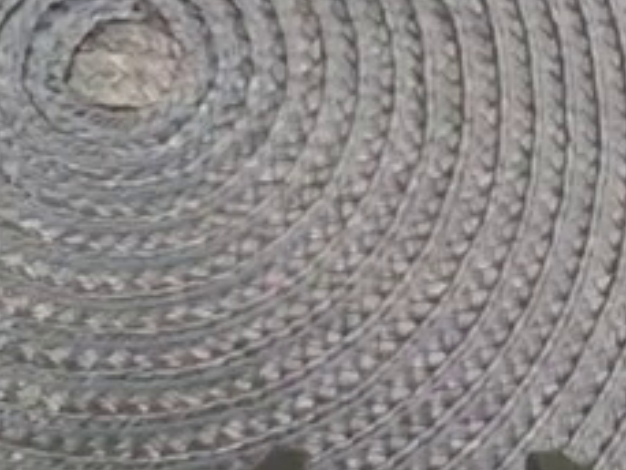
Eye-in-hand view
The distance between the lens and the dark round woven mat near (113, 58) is 13 centimetres.
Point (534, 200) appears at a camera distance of 14 centimetres.
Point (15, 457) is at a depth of 12 centimetres.
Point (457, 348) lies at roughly 13 centimetres from the camera.
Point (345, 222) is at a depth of 13 centimetres.
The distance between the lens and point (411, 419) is 12 centimetres.
